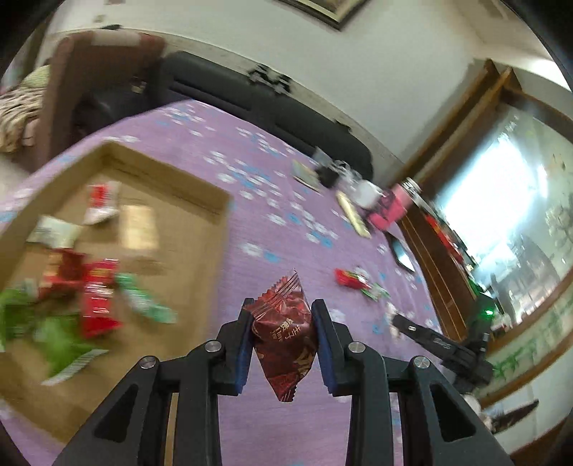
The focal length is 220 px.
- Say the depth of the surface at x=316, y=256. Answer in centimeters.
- Maybe 35.7cm.
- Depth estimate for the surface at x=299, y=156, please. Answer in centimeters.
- Around 66.2cm.
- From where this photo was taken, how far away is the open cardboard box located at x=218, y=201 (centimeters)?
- Roughly 27.5cm from the viewpoint.
